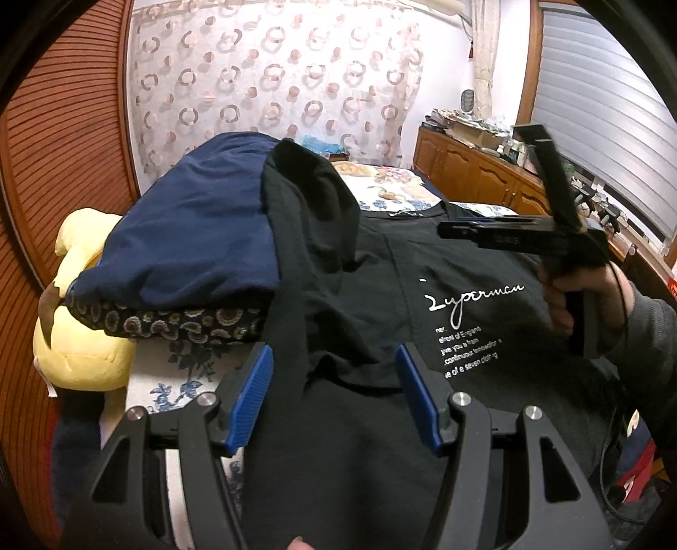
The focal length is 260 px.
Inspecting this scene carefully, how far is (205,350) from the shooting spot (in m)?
0.183

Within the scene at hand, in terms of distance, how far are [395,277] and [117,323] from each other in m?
0.257

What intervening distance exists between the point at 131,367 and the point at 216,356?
8.1 cm

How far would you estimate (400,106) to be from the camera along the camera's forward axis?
1772mm

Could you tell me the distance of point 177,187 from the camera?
0.221 metres

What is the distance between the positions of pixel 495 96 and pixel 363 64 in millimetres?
1127

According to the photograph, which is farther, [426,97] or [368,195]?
[426,97]

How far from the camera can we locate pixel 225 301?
14.4 cm

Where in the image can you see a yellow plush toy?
(81, 338)

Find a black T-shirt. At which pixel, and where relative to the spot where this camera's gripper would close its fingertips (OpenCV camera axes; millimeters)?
(372, 296), offset (34, -20, 107)

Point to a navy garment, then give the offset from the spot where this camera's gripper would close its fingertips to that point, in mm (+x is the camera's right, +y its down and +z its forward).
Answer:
(191, 228), offset (-116, -77, 52)

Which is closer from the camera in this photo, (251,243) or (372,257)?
(251,243)

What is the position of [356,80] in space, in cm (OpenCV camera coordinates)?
(15.3, -155.9, 157.5)

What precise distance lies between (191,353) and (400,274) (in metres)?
0.213

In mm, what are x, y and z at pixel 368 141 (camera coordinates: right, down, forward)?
(270, -1164, 1937)

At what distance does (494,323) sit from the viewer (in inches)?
9.00

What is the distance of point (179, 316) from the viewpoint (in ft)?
0.470

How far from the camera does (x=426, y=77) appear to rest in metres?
1.636

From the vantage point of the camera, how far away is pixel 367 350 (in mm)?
179

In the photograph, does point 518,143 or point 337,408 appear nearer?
point 337,408

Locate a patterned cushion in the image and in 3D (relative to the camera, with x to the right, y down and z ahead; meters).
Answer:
(169, 317), at (-0.108, 0.024, 0.142)
